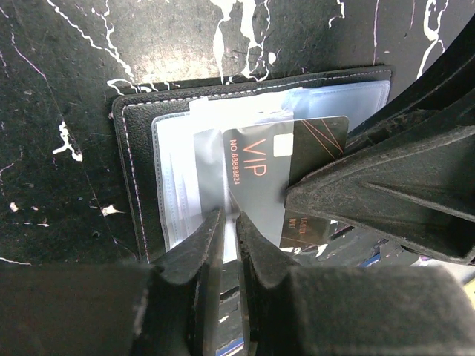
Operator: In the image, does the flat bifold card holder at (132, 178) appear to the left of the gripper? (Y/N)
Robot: Y.
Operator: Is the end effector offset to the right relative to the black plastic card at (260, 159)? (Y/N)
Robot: N.
